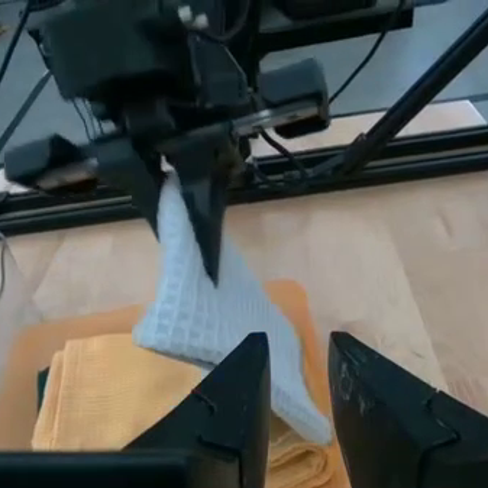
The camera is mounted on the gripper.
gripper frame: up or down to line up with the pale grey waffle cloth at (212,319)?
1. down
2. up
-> 1. down
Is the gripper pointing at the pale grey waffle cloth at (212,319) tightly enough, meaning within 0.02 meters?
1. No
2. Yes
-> 1. No
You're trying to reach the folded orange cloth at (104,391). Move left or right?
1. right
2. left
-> 2. left
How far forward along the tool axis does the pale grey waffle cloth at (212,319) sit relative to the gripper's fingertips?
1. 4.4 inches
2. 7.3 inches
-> 1. 4.4 inches
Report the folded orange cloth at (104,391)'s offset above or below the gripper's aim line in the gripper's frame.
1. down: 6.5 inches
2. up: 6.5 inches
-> 1. down: 6.5 inches
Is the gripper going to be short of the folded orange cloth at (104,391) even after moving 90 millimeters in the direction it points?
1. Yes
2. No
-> 1. Yes
